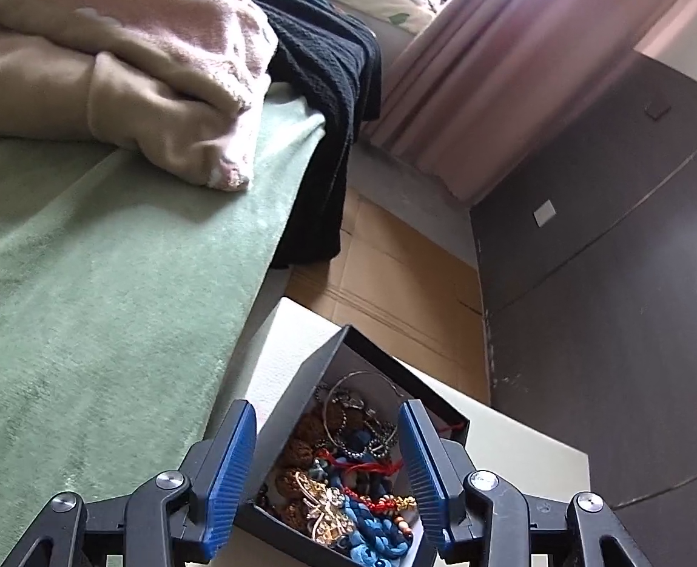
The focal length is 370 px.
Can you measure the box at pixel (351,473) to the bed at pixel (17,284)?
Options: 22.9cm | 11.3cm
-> 22.9cm
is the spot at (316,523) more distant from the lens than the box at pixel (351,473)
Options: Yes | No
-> No
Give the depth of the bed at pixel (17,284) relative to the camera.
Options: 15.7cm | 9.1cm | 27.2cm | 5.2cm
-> 15.7cm
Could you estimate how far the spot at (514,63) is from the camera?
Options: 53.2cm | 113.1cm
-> 113.1cm
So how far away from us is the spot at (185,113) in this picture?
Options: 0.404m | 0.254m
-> 0.254m
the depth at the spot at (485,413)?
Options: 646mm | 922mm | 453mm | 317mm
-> 317mm
